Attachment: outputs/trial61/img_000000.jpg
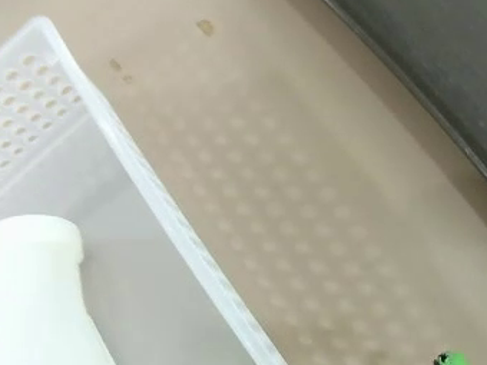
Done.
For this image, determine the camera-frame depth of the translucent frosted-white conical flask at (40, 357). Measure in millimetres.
206 millimetres
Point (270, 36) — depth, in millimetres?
287 millimetres
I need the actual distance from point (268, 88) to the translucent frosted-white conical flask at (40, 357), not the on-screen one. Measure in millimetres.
179 millimetres
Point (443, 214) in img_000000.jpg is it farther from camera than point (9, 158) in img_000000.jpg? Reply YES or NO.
NO
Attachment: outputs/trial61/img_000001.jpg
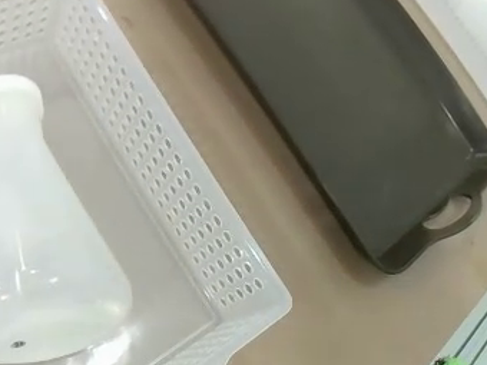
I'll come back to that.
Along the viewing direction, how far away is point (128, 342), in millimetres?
331 millimetres
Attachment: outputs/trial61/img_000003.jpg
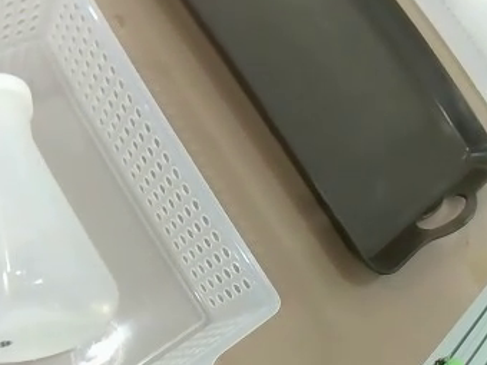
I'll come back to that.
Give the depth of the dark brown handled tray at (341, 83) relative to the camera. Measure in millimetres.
525 millimetres
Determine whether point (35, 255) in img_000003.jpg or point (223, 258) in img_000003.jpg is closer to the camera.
Point (35, 255) in img_000003.jpg
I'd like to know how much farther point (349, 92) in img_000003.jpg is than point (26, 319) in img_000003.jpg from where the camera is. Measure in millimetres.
296 millimetres
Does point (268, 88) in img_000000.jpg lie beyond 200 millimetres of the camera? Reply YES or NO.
YES
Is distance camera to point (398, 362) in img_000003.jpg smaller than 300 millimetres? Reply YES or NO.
NO
